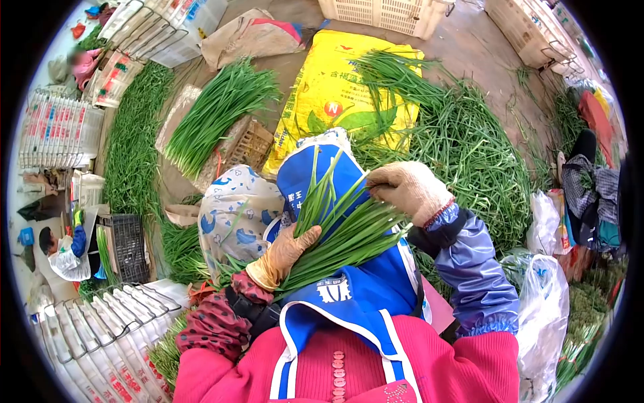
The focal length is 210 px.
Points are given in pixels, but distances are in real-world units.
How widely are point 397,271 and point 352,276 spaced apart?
0.11 metres

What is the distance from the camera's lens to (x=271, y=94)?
62.6cm

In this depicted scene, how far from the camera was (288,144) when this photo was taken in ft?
2.68

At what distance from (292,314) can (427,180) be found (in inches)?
10.10

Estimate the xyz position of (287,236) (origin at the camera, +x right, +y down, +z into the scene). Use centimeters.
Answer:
(-5.7, 5.1, 35.0)

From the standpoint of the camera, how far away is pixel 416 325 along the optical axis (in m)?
0.22

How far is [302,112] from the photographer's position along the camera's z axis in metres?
0.81

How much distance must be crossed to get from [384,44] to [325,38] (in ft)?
0.94

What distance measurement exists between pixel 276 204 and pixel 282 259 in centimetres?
23.5

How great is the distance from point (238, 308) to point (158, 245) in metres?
1.09

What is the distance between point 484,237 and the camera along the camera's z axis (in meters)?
0.24

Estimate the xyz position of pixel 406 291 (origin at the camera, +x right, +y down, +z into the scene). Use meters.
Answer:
(0.154, 0.153, 0.324)

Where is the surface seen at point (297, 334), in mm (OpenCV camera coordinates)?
(-25, 135, 185)

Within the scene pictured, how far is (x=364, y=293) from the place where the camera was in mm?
290

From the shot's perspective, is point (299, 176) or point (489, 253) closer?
point (489, 253)

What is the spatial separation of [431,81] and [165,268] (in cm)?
178.1

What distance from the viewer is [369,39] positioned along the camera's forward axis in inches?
29.40

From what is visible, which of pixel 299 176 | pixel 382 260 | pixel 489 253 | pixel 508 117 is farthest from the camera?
pixel 508 117

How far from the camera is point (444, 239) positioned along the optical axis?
0.857ft

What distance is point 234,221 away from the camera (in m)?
0.41

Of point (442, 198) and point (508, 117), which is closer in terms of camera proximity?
point (442, 198)

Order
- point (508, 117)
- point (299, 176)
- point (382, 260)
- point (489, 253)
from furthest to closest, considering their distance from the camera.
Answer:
point (508, 117) > point (299, 176) > point (382, 260) > point (489, 253)

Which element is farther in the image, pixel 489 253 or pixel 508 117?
pixel 508 117
